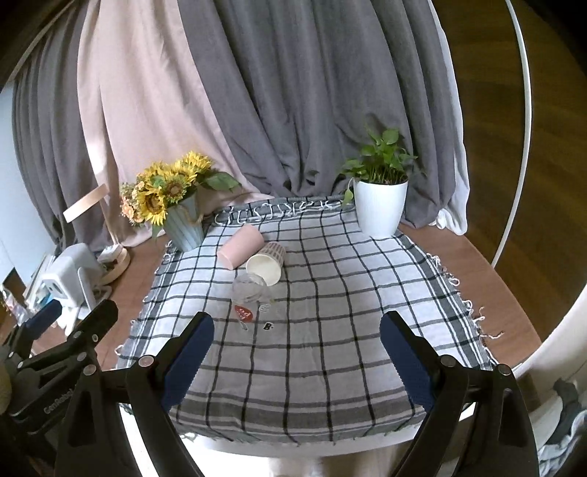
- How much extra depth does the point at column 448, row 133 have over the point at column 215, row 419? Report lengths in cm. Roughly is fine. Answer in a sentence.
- The range offset of the point at column 448, row 133 beyond the point at column 215, row 419 is 16 cm.
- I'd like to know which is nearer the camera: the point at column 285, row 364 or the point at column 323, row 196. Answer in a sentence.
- Of the point at column 285, row 364 and the point at column 323, row 196, the lower depth value goes to the point at column 285, row 364.
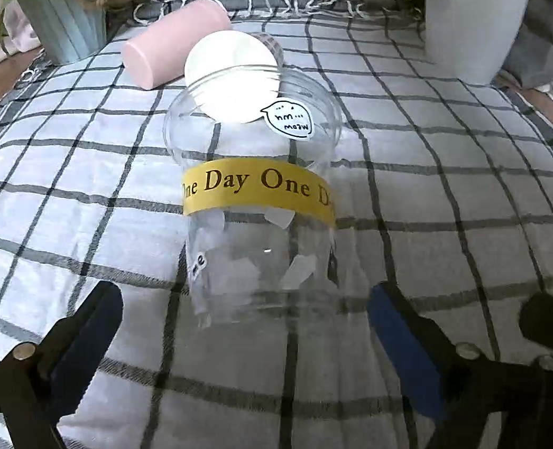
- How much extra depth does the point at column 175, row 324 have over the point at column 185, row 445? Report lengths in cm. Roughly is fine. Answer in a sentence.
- The range offset of the point at column 175, row 324 beyond the point at column 185, row 445 is 4 cm.
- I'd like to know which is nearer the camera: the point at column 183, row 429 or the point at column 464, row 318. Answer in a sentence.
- Of the point at column 183, row 429 and the point at column 464, row 318, the lower depth value goes to the point at column 183, row 429.
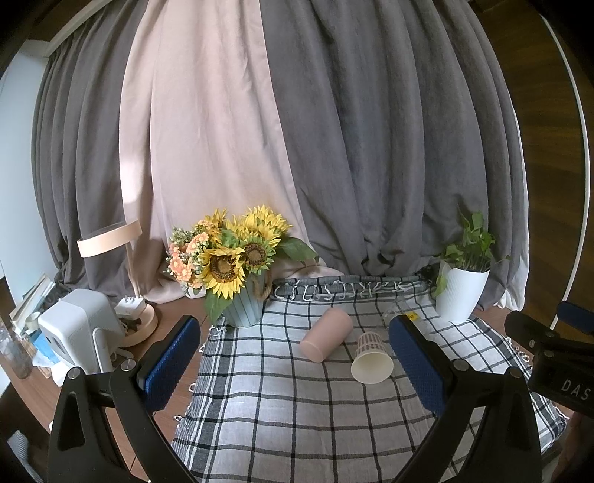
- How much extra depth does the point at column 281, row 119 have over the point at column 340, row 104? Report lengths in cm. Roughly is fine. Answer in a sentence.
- The range offset of the point at column 281, row 119 beyond the point at column 340, row 104 is 8 cm.
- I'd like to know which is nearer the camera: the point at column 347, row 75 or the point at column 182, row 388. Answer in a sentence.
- Of the point at column 347, row 75 and the point at column 182, row 388, the lower depth value goes to the point at column 182, row 388.
